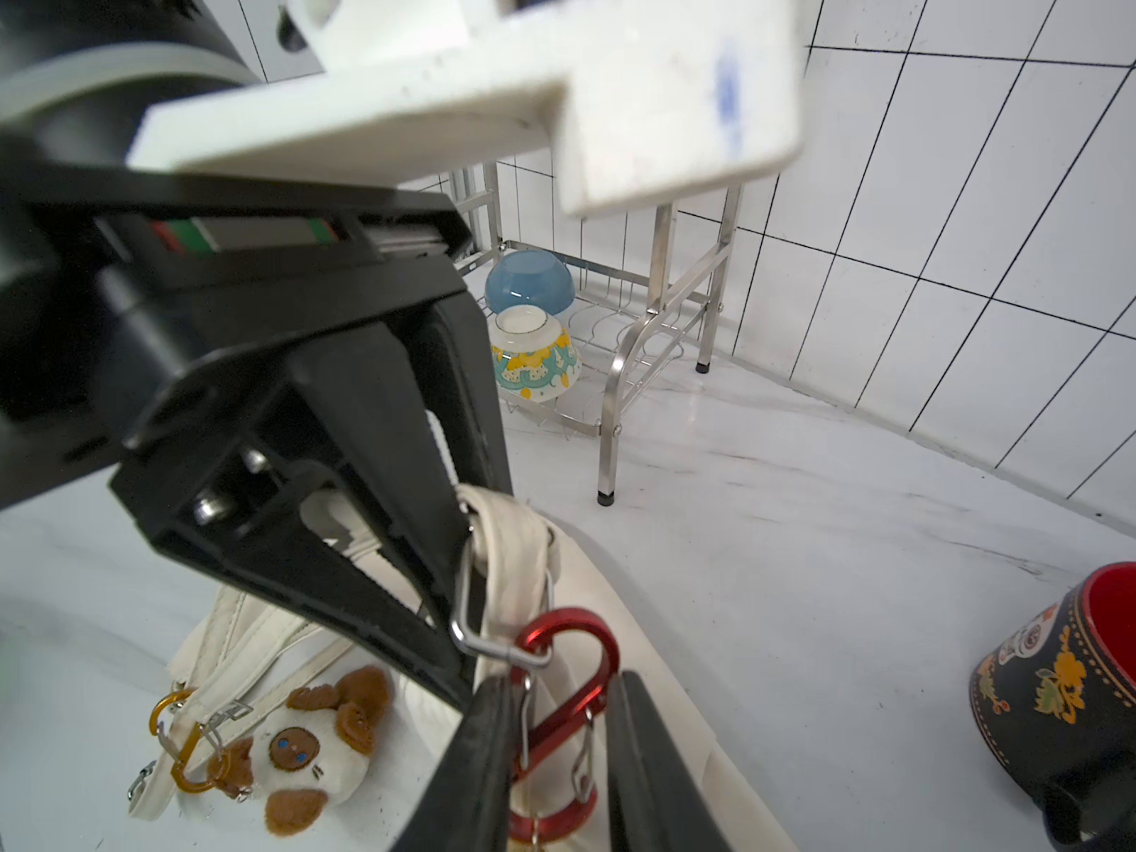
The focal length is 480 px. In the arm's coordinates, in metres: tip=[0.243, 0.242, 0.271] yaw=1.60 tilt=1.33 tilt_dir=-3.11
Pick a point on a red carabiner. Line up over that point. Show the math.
Red carabiner: at (567, 619)
Spot straight below the gripper: (561, 697)
Error right in the image ≈ 0.001 m
Error up in the image ≈ 0.008 m
Image right, in the arm's axes = (cos(yaw), sin(yaw)) = (cos(1.60), sin(1.60)) = (-0.029, 1.000)
Image up, in the arm's axes = (-sin(yaw), cos(yaw)) = (-1.000, -0.029)
Move = error right · image right + error up · image up = 0.001 · (-0.029, 1.000) + 0.008 · (-1.000, -0.029) = (-0.008, 0.001) m
Goal = tip + move = (0.243, 0.242) + (-0.008, 0.001) = (0.235, 0.243) m
Length of the move = √((-0.008)² + 0.001²) = 0.008 m
Lined up already (within 0.02 m)? 0.008 < 0.02, so yes
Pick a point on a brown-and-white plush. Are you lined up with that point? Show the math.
Brown-and-white plush: at (317, 745)
Spot straight below the gripper: (561, 697)
Error right in the image ≈ -0.147 m
Error up in the image ≈ 0.059 m (measured in the arm's xy plane; from this camera angle, the point appears below the landing spot)
Image right, in the arm's axes = (cos(yaw), sin(yaw)) = (cos(1.60), sin(1.60)) = (-0.029, 1.000)
Image up, in the arm's axes = (-sin(yaw), cos(yaw)) = (-1.000, -0.029)
Move = error right · image right + error up · image up = -0.147 · (-0.029, 1.000) + 0.059 · (-1.000, -0.029) = (-0.055, -0.149) m
Goal = tip + move = (0.243, 0.242) + (-0.055, -0.149) = (0.188, 0.093) m
Length of the move = √((-0.055)² + (-0.149)²) = 0.159 m
Lined up (within 0.02 m)? 0.159 ≥ 0.02, so no
